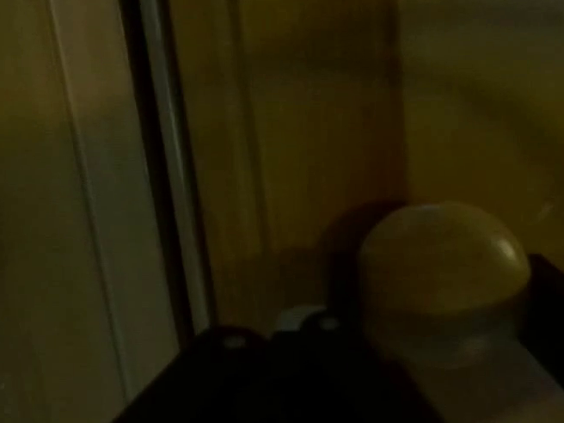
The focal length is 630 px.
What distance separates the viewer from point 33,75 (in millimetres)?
239

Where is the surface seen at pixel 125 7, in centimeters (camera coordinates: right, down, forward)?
(-5.4, -7.1, 22.3)

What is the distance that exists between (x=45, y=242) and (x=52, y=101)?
2.23 inches

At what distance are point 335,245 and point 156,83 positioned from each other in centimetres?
8.8

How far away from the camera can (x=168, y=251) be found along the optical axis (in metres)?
0.243

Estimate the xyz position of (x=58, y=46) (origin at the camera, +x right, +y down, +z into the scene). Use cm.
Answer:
(-8.0, -6.0, 23.4)

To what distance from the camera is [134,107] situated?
23.2 centimetres

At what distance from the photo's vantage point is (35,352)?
0.896 feet

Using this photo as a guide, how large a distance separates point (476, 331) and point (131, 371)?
6.30 inches

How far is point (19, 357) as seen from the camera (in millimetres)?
276

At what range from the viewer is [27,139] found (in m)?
0.247

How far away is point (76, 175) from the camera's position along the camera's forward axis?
0.804ft

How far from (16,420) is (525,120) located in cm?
24.7

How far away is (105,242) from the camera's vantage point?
0.249 meters

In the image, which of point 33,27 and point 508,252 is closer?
point 508,252

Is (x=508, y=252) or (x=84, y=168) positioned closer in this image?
(x=508, y=252)

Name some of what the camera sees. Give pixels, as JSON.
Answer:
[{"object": "rounded knob", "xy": [445, 256]}]
